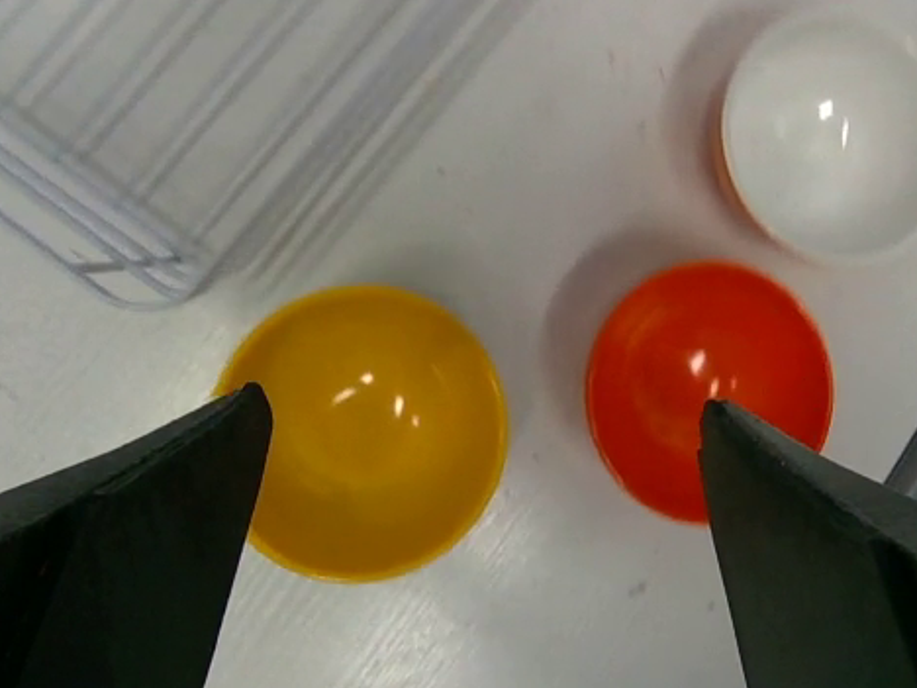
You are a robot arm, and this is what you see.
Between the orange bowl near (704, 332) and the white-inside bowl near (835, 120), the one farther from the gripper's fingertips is the white-inside bowl.
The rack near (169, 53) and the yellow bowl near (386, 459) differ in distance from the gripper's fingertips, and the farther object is the rack.
